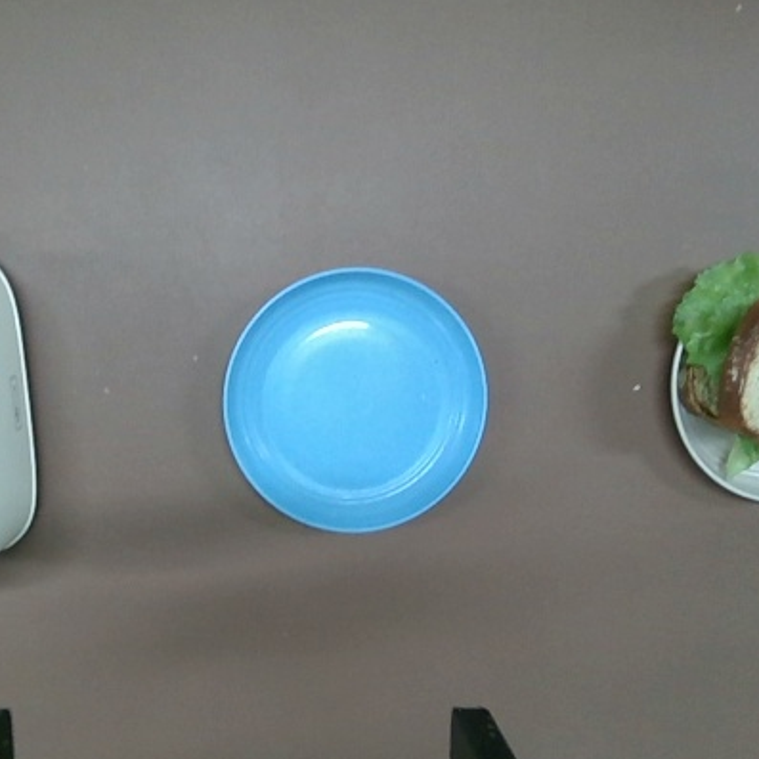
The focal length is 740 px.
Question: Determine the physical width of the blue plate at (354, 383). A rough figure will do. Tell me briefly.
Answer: The span of the blue plate at (354, 383) from edge to edge is 20 cm.

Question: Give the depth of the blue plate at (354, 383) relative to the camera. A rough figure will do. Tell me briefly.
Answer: The distance between the lens and the blue plate at (354, 383) is 57 cm.

